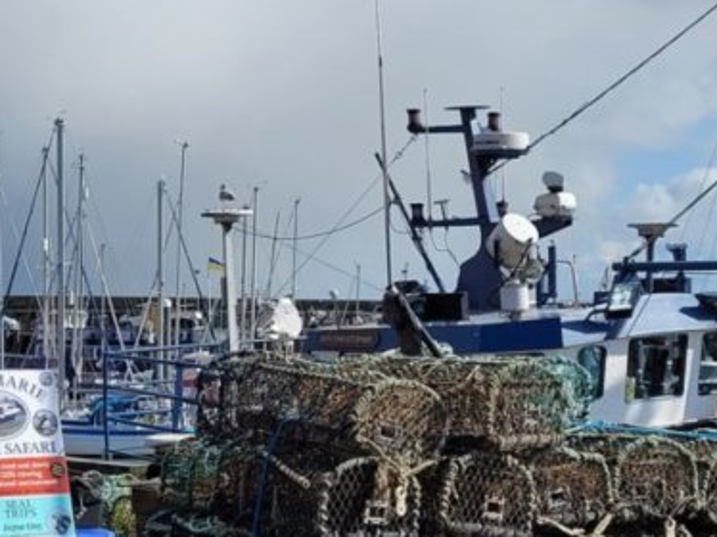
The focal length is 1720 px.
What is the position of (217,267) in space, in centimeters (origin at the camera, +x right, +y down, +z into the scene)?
(-290, -2, 3528)

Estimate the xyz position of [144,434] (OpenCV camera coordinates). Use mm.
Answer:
(-3463, 2687, 27766)

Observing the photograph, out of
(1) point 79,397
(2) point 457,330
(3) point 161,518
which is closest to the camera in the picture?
(3) point 161,518

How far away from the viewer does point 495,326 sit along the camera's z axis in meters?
18.2

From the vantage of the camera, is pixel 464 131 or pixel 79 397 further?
pixel 79 397

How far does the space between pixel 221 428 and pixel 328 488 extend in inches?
64.0

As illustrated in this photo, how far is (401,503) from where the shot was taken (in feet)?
30.5

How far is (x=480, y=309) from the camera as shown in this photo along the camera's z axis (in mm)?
19864

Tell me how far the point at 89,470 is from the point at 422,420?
1283 centimetres

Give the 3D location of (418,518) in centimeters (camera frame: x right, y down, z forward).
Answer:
(33, 138, 947)

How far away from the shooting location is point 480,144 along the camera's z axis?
20850 mm

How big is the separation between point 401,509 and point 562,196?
1135 cm

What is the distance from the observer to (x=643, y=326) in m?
18.5

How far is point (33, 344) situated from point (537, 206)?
31215 millimetres

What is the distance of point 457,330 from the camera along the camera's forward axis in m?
18.2

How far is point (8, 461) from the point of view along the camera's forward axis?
1427 centimetres

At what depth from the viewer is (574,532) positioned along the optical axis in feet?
32.6

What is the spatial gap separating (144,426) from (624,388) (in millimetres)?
10689

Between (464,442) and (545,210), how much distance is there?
10.7 m

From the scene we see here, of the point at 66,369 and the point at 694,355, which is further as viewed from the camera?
the point at 66,369

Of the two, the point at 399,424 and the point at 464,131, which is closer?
the point at 399,424

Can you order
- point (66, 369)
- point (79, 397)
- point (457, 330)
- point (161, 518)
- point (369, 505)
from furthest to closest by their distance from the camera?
point (66, 369) → point (79, 397) → point (457, 330) → point (161, 518) → point (369, 505)

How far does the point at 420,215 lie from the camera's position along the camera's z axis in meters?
21.4
